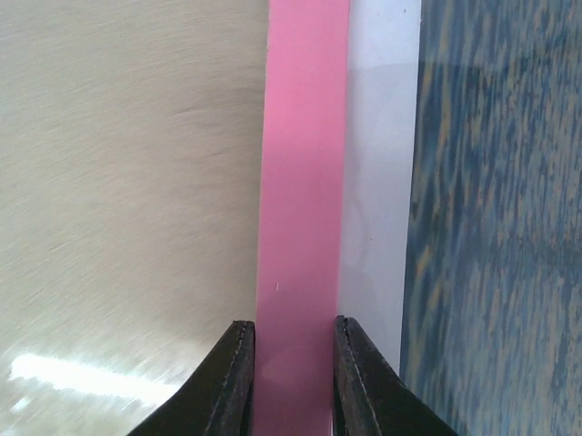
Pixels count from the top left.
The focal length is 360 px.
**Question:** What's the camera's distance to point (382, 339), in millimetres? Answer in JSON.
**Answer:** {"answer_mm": 114}

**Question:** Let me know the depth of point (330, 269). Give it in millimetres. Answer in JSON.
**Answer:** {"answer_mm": 92}

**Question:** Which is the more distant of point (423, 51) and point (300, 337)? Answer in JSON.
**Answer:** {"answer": "point (423, 51)"}

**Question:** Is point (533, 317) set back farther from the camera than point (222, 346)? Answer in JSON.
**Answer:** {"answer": true}

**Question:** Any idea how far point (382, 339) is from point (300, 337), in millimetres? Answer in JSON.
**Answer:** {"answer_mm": 38}

